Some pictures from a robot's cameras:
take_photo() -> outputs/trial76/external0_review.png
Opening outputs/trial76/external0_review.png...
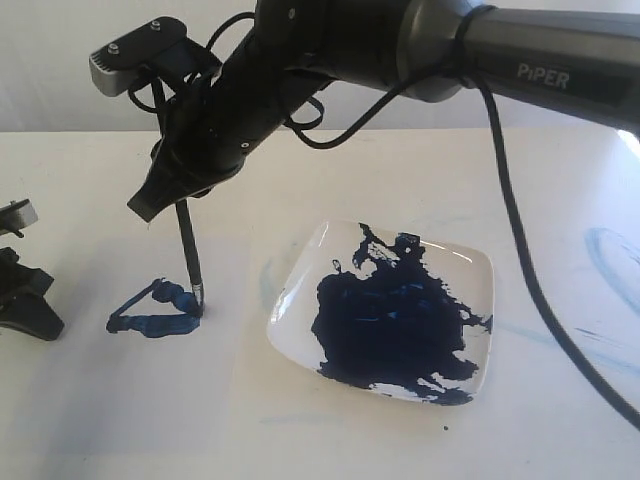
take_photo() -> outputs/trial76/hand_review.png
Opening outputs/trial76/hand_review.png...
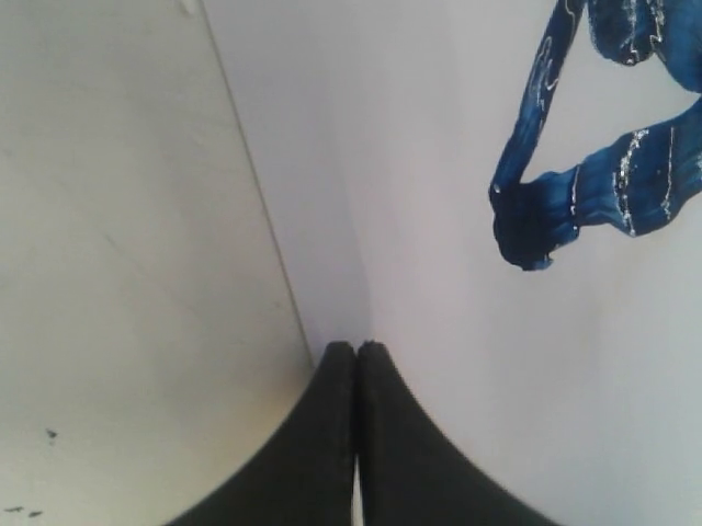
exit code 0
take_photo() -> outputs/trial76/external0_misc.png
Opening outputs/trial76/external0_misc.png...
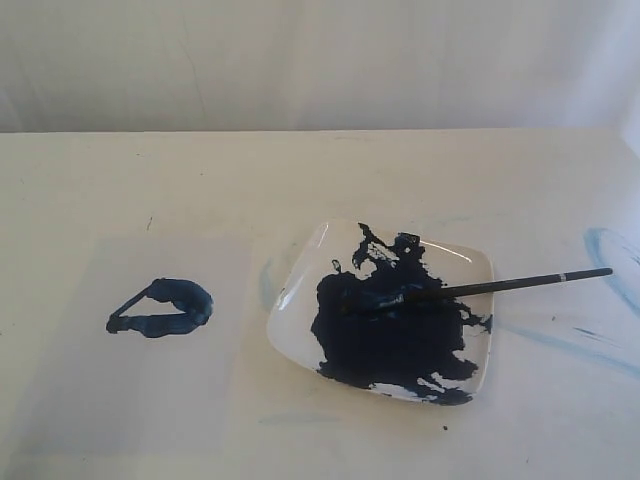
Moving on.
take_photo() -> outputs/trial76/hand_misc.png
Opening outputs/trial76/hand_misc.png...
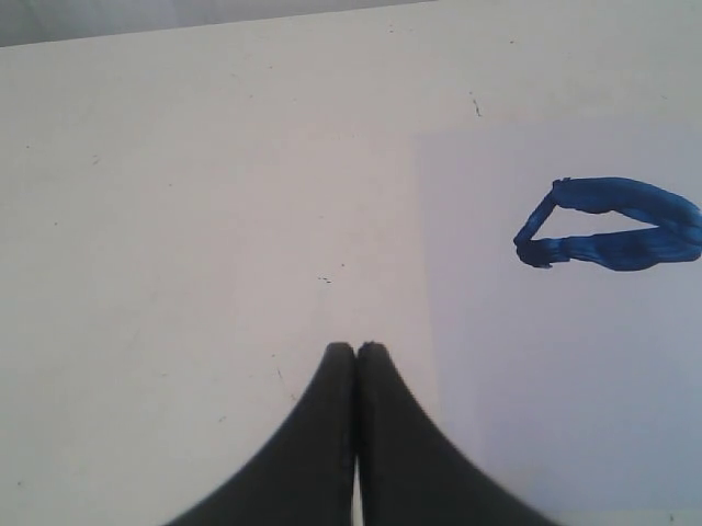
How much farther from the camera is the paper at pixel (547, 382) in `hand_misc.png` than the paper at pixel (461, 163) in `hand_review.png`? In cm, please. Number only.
12.9

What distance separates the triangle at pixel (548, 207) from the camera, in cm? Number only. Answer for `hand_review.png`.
15.2

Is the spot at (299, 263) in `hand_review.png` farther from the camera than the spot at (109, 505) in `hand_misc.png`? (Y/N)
N

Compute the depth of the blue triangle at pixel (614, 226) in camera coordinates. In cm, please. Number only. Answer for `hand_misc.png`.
34.5

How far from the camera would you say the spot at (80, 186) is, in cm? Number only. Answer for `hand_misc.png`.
44.0

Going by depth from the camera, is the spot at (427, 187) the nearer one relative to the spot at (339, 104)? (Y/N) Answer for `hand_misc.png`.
Y

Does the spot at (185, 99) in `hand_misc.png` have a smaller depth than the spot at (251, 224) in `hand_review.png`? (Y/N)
N

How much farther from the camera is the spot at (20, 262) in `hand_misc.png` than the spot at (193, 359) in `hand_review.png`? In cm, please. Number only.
26.1

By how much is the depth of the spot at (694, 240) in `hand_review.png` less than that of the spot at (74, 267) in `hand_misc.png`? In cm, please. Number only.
18.0

